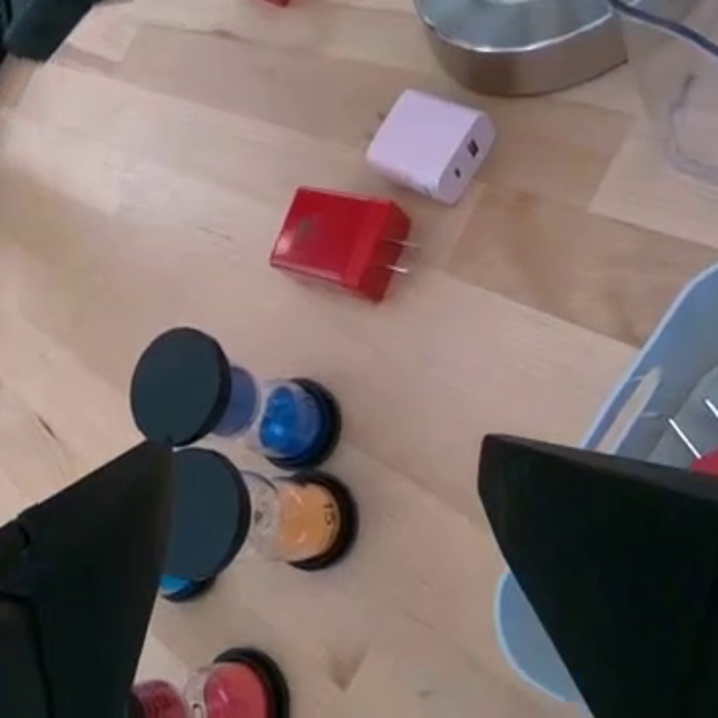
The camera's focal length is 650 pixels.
Prompt: Along the hand's own axes, what displacement gets it to the red block @ (346,230) (inches)? Digits only. Use signs: + is right and down and forward.
Response: (0.9, -0.2, 8.5)

Prompt: How much should the claw move across and up or down to aim at the pink charger @ (433,138) (inches)? Digits only. Use signs: + is right and down.
Response: (2.4, -1.8)

Prompt: Required end-effector translation to the orange-sand timer @ (280,515) (inches)? Digits only. Count right and down and forward as positive.
Response: (-0.3, 3.8, 5.0)

Prompt: How far does the hand need to go straight ahead to be even with the pink charger @ (433,138) (inches)? Digits only.
Response: 8.6

